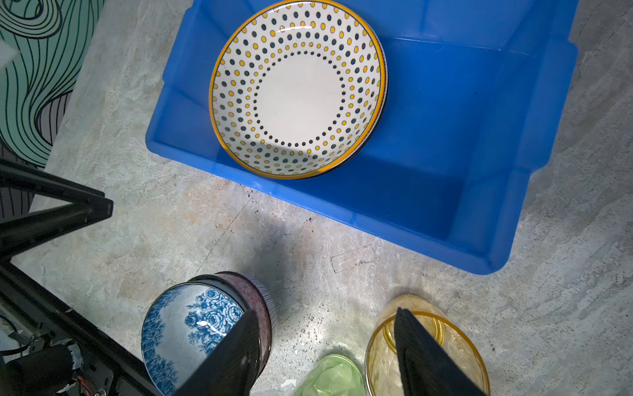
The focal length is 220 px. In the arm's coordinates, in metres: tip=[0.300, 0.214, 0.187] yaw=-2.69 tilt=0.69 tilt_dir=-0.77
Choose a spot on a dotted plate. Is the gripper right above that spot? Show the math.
Dotted plate: at (297, 91)
Where the gripper would land: (363, 266)
Gap right in the image ≈ -0.070 m
Gap up in the image ≈ 0.200 m
Image right, in the arm's axes = (cos(yaw), sin(yaw)) = (cos(-2.69), sin(-2.69)) = (-0.900, -0.436)
Image up, in the arm's axes = (-sin(yaw), cos(yaw)) = (0.436, -0.900)
Move = gap right * image right + gap up * image up = -0.070 * (-0.900, -0.436) + 0.200 * (0.436, -0.900) = (0.150, -0.149) m
New position = tip + move = (0.300, 0.214) + (0.150, -0.149) = (0.450, 0.065) m
Distance to move = sqrt(0.150^2 + (-0.149)^2) = 0.211 m
Lined up (within 0.02 m)? 0.211 >= 0.02, so no
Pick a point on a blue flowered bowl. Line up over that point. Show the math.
Blue flowered bowl: at (194, 312)
Where the gripper would land: (363, 266)
Gap right in the image ≈ -0.165 m
Gap up in the image ≈ -0.038 m
Image right, in the arm's axes = (cos(yaw), sin(yaw)) = (cos(-2.69), sin(-2.69)) = (-0.900, -0.436)
Image up, in the arm's axes = (-sin(yaw), cos(yaw)) = (0.436, -0.900)
Move = gap right * image right + gap up * image up = -0.165 * (-0.900, -0.436) + (-0.038) * (0.436, -0.900) = (0.132, 0.106) m
New position = tip + move = (0.300, 0.214) + (0.132, 0.106) = (0.432, 0.320) m
Distance to move = sqrt(0.132^2 + 0.106^2) = 0.169 m
Lined up before the move (within 0.02 m)? 0.169 >= 0.02, so no
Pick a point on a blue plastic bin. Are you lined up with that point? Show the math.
Blue plastic bin: at (482, 58)
Where the gripper would land: (363, 266)
Gap right in the image ≈ 0.144 m
Gap up in the image ≈ 0.220 m
Image right, in the arm's axes = (cos(yaw), sin(yaw)) = (cos(-2.69), sin(-2.69)) = (-0.900, -0.436)
Image up, in the arm's axes = (-sin(yaw), cos(yaw)) = (0.436, -0.900)
Move = gap right * image right + gap up * image up = 0.144 * (-0.900, -0.436) + 0.220 * (0.436, -0.900) = (-0.034, -0.261) m
New position = tip + move = (0.300, 0.214) + (-0.034, -0.261) = (0.266, -0.047) m
Distance to move = sqrt((-0.034)^2 + (-0.261)^2) = 0.263 m
Lined up (within 0.02 m)? 0.263 >= 0.02, so no
